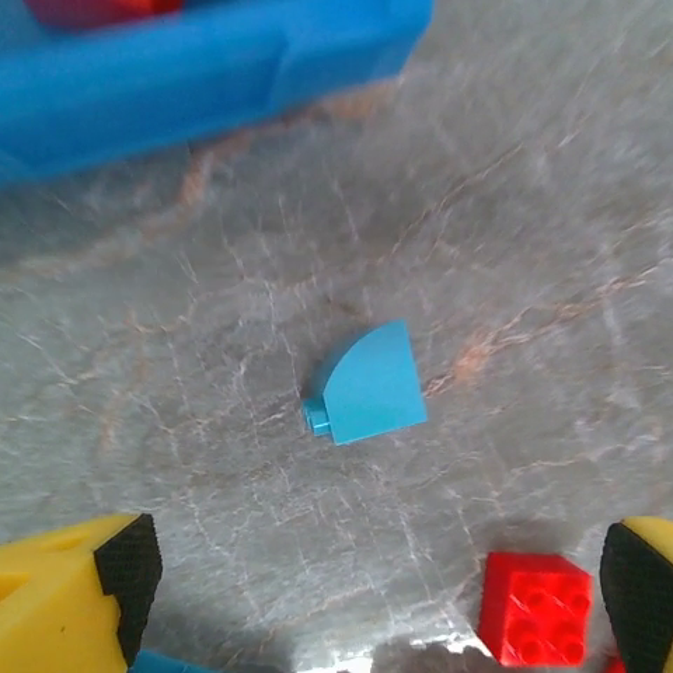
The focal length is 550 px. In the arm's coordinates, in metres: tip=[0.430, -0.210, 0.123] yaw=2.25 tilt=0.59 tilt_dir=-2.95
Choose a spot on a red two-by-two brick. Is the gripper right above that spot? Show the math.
Red two-by-two brick: at (536, 607)
Going straight down, the gripper lands at: (300, 458)
Error right in the image ≈ 0.077 m
Error up in the image ≈ -0.052 m
Image right, in the arm's axes = (cos(yaw), sin(yaw)) = (cos(2.25), sin(2.25)) = (-0.628, 0.778)
Image up, in the arm's axes = (-sin(yaw), cos(yaw)) = (-0.778, -0.628)
Move = error right · image right + error up · image up = 0.077 · (-0.628, 0.778) + (-0.052) · (-0.778, -0.628) = (-0.008, 0.093) m
New position = tip + move = (0.430, -0.210) + (-0.008, 0.093) = (0.422, -0.117) m
Distance to move = √((-0.008)² + 0.093²) = 0.093 m
Lined up (within 0.02 m)? 0.093 ≥ 0.02, so no
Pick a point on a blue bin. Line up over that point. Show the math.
Blue bin: at (143, 84)
Going straight down, the gripper lands at: (300, 458)
Error right in the image ≈ -0.044 m
Error up in the image ≈ 0.096 m
Image right, in the arm's axes = (cos(yaw), sin(yaw)) = (cos(2.25), sin(2.25)) = (-0.628, 0.778)
Image up, in the arm's axes = (-sin(yaw), cos(yaw)) = (-0.778, -0.628)
Move = error right · image right + error up · image up = -0.044 · (-0.628, 0.778) + 0.096 · (-0.778, -0.628) = (-0.047, -0.095) m
New position = tip + move = (0.430, -0.210) + (-0.047, -0.095) = (0.383, -0.305) m
Distance to move = √((-0.047)² + (-0.095)²) = 0.106 m
Lined up already (within 0.02 m)? 0.106 ≥ 0.02, so no
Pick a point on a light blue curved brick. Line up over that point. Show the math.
Light blue curved brick: at (368, 386)
Going straight down, the gripper lands at: (300, 458)
Error right in the image ≈ 0.015 m
Error up in the image ≈ 0.025 m
Image right, in the arm's axes = (cos(yaw), sin(yaw)) = (cos(2.25), sin(2.25)) = (-0.628, 0.778)
Image up, in the arm's axes = (-sin(yaw), cos(yaw)) = (-0.778, -0.628)
Move = error right · image right + error up · image up = 0.015 · (-0.628, 0.778) + 0.025 · (-0.778, -0.628) = (-0.029, -0.004) m
New position = tip + move = (0.430, -0.210) + (-0.029, -0.004) = (0.401, -0.214) m
Distance to move = √((-0.029)² + (-0.004)²) = 0.029 m
Lined up already (within 0.02 m)? 0.029 ≥ 0.02, so no
